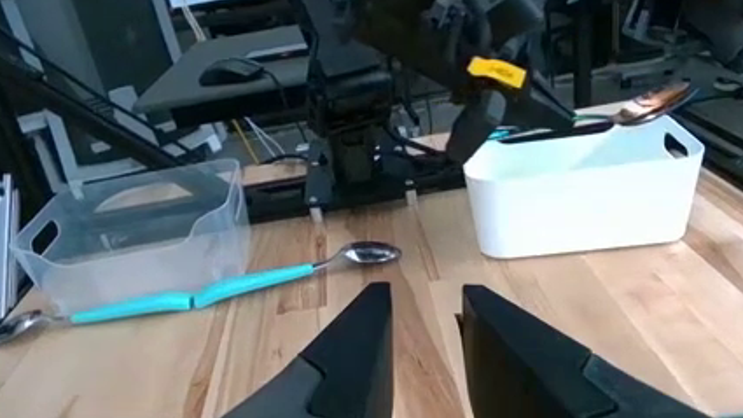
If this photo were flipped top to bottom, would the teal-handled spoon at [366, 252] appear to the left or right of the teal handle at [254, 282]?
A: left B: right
B
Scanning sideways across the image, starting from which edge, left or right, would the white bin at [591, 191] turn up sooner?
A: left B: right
B
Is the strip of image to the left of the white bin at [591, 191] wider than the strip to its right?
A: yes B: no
A
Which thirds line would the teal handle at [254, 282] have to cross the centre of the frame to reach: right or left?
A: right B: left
A
